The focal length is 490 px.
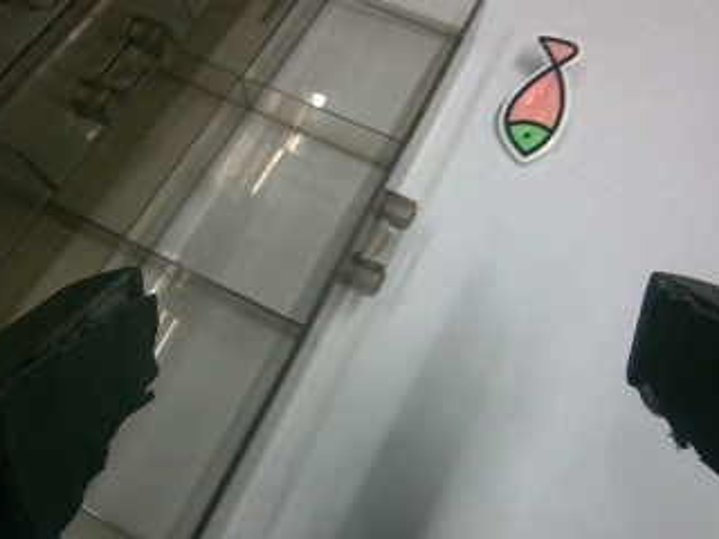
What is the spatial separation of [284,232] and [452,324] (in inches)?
2.61

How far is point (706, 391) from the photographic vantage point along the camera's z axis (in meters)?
0.07

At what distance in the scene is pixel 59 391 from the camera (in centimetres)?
6.3

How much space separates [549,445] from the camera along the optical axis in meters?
0.15

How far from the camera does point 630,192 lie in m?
0.18

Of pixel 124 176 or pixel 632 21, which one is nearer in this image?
pixel 124 176

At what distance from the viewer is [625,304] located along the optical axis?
16.7 centimetres

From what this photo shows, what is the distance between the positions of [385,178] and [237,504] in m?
0.12

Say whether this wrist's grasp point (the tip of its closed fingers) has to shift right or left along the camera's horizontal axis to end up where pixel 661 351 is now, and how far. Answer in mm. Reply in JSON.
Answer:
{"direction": "right", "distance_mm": 44}

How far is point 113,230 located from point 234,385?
71 millimetres

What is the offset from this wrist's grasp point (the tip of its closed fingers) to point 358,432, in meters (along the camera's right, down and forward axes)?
(-0.006, 0.042, 0.035)

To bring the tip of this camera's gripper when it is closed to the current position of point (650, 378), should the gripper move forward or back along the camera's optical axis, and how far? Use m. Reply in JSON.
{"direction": "back", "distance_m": 0.029}

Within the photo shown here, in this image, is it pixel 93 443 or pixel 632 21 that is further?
pixel 632 21

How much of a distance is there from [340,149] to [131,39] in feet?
0.26

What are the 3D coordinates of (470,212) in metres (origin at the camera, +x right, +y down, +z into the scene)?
(0.040, -0.021, 0.178)

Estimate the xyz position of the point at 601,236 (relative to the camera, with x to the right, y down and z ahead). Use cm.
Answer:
(8.6, -1.2, 17.7)

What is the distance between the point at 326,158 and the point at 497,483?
12.5 cm

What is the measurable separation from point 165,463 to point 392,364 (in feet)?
0.24

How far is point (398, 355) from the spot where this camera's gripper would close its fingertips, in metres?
0.05

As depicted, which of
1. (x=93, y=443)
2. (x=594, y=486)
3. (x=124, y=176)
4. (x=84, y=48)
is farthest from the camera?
(x=124, y=176)

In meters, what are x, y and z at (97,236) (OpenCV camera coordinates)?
(-0.091, -0.011, 0.167)

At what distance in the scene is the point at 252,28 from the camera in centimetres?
20.6

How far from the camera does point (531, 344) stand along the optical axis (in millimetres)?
161

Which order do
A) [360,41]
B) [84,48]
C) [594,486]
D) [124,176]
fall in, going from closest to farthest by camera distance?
[84,48]
[594,486]
[124,176]
[360,41]

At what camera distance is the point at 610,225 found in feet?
0.59

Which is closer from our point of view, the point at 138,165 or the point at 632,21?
the point at 138,165

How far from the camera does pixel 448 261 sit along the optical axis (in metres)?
0.17
